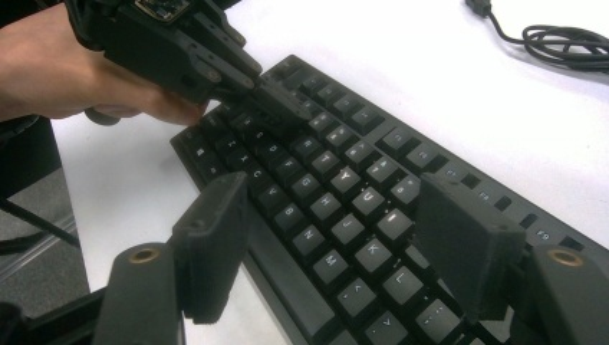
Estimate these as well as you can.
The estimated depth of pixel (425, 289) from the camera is 137mm.
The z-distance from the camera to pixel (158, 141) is 274mm.
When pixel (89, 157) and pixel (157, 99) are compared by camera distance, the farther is pixel (89, 157).
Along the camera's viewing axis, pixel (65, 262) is 1057mm out.
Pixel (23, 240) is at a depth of 1078mm.
